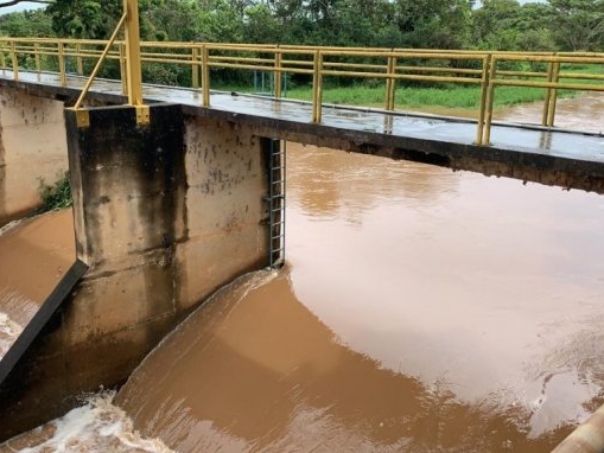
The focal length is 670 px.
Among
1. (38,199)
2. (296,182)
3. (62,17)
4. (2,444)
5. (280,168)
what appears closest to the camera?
(2,444)

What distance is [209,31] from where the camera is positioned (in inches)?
1404

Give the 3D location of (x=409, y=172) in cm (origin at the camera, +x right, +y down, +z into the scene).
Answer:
(307, -154, 1927)

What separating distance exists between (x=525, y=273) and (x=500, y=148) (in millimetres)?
5814

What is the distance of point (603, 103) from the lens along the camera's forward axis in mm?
35589

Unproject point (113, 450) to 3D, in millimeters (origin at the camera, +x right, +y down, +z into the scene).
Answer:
(-2308, 2736, 8130)

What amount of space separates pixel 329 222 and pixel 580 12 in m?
44.5

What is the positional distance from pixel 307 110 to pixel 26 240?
742cm

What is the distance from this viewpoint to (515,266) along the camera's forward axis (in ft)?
38.3

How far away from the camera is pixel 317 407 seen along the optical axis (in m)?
7.94

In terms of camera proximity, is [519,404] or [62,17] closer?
[519,404]

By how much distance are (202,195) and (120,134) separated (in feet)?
5.16

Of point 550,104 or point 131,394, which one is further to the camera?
point 131,394

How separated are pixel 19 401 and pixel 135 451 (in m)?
1.72

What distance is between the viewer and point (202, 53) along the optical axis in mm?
9107

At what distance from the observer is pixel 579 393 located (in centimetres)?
788

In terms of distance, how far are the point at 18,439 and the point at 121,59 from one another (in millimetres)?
5678

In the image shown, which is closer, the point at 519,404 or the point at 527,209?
the point at 519,404

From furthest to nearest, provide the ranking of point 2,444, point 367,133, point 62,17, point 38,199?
point 62,17 → point 38,199 → point 2,444 → point 367,133

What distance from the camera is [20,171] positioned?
1448cm

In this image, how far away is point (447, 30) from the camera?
122 feet

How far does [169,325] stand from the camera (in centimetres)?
972

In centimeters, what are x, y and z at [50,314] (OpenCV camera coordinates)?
(-322, 113, 847)
